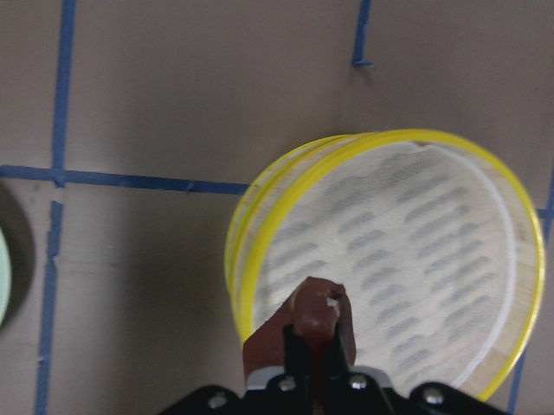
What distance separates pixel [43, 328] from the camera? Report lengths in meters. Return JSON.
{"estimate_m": 0.333}

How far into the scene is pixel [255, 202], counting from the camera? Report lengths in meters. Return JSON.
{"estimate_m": 0.294}

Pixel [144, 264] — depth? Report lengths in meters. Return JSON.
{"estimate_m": 0.345}

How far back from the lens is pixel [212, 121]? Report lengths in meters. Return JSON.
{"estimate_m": 0.346}

